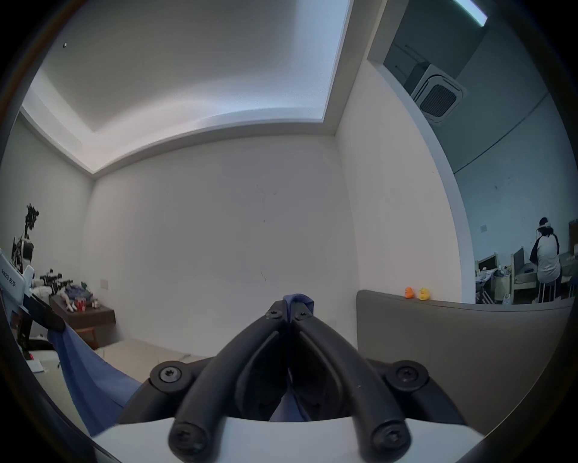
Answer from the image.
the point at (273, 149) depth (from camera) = 148.2 cm
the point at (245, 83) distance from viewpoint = 103.7 cm
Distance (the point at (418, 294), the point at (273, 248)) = 95.6 cm
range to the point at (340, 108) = 111.8 cm
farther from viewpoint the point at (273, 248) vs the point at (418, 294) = The point at (273, 248)
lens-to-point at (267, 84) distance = 107.4 cm
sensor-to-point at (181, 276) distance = 113.4 cm
